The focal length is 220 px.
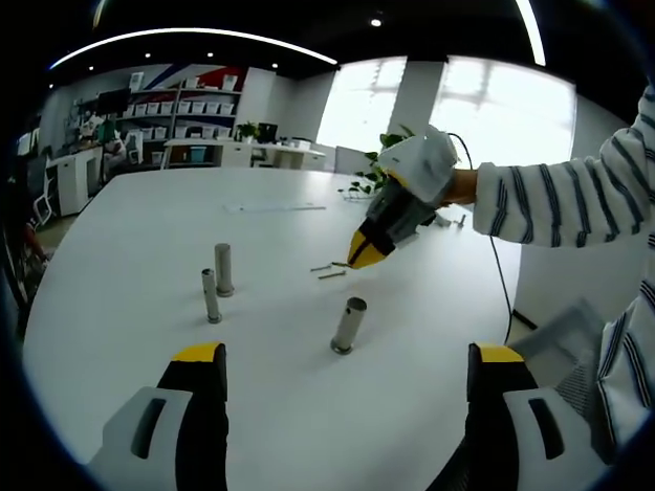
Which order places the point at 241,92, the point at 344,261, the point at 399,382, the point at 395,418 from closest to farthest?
the point at 395,418 < the point at 399,382 < the point at 344,261 < the point at 241,92

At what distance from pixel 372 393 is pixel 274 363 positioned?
0.10 meters

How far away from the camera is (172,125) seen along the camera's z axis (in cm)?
325.9

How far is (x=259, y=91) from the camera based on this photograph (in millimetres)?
4141

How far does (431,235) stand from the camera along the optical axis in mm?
677

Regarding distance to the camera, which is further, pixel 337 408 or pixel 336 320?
pixel 336 320

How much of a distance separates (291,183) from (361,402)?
2.677ft

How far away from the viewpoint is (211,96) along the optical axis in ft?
11.68

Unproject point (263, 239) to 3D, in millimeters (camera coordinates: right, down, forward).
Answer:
(-121, -12, 408)

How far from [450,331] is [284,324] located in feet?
0.77

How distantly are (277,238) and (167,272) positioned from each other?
220 millimetres

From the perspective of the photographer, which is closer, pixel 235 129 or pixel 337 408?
pixel 337 408

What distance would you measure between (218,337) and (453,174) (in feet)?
1.05

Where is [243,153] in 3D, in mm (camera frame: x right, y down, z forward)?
(-1100, -1191, 2565)

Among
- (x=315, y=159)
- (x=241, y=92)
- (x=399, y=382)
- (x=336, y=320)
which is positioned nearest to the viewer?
(x=399, y=382)

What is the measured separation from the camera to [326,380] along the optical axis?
0.604 ft

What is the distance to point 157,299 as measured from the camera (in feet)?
0.69

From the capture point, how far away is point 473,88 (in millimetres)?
1716

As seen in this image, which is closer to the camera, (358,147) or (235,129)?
(358,147)

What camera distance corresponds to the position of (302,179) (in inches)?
39.07

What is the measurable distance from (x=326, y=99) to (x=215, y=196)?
427.1 centimetres

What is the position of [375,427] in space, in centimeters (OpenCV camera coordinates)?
(3.9, 16.0, 14.3)

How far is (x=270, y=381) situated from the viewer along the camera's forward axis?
17.0 centimetres
